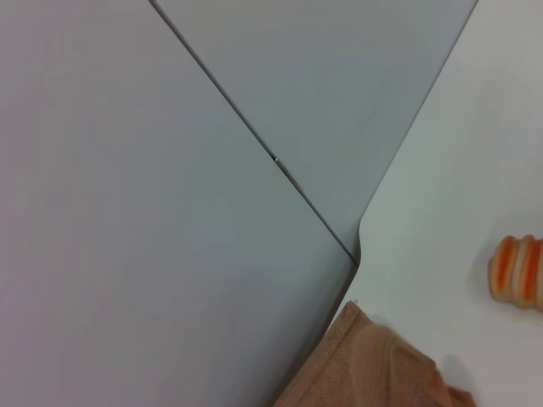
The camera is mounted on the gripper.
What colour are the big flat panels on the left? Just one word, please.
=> Grey
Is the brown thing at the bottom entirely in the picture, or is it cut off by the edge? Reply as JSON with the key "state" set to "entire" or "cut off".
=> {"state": "cut off"}
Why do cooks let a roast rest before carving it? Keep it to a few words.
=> So it keeps its juices
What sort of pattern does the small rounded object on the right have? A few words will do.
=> Orange and cream stripes
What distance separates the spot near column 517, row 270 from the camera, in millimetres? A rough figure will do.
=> 380 mm
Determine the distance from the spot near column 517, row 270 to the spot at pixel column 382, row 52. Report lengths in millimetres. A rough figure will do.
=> 227 mm
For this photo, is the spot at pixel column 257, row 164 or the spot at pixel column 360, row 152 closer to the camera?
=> the spot at pixel column 257, row 164
